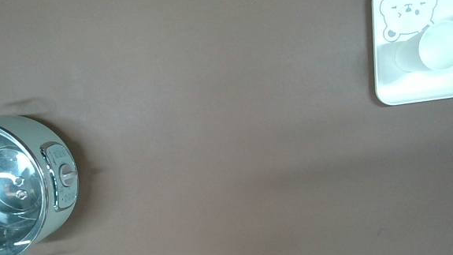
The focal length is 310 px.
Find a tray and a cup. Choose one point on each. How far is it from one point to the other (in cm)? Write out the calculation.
Tray: at (410, 5), depth ~ 55.4 cm
Cup: at (427, 51), depth ~ 48.9 cm
Difference across the image ~ 10.9 cm
Depth difference = 55.4 - 48.9 = 6.5 cm
Straight-line distance = sqrt(difference across the image**2 + depth difference**2) = sqrt(10.9**2 + 6.5**2) = 12.7 cm
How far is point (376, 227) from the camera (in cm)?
62.4
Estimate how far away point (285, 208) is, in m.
0.622
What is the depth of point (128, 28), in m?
0.574
